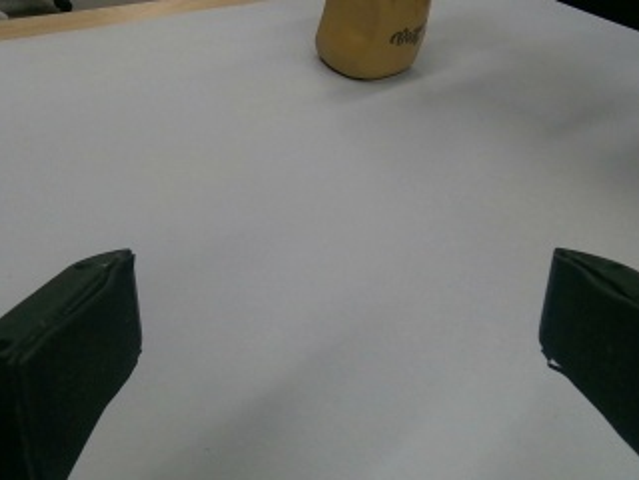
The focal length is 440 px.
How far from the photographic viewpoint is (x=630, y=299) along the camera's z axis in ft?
0.24

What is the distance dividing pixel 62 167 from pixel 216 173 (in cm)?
8.0

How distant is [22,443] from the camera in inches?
2.21

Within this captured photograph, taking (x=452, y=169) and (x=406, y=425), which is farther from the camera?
(x=452, y=169)

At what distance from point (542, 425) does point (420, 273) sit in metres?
0.08

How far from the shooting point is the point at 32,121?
243 mm

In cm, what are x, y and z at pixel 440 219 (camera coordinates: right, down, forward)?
(6.4, -1.1, 23.5)

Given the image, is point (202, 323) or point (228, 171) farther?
point (228, 171)

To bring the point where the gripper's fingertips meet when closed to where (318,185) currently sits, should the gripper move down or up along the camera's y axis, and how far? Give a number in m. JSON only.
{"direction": "up", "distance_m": 0.038}

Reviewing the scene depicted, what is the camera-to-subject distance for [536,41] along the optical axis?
45.2 centimetres

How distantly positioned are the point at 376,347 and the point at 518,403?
5.5 cm

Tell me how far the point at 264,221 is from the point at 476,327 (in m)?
0.11

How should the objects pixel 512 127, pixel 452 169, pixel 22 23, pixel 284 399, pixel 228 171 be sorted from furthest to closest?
1. pixel 22 23
2. pixel 512 127
3. pixel 452 169
4. pixel 228 171
5. pixel 284 399

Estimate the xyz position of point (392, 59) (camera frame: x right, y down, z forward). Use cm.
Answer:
(5.4, -13.6, 32.8)

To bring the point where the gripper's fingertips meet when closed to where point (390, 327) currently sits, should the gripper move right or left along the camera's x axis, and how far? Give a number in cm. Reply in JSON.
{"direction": "right", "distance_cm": 2.6}

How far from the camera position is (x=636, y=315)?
7.0 centimetres

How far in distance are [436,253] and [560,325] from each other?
13.0cm

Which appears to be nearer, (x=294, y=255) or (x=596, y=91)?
(x=294, y=255)

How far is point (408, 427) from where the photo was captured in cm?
15.2

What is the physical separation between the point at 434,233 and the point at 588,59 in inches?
13.29

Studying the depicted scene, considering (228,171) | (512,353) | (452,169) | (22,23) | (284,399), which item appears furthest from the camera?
(22,23)

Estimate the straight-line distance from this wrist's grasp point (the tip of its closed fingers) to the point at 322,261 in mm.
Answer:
87

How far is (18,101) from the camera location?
0.26 meters

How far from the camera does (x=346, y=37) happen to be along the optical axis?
0.32 meters

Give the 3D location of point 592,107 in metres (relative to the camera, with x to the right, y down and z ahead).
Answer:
(0.218, -0.107, 0.359)

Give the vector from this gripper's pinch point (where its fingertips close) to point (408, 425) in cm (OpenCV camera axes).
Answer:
(2.8, 5.7, 3.9)

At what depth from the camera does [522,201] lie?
0.838 ft
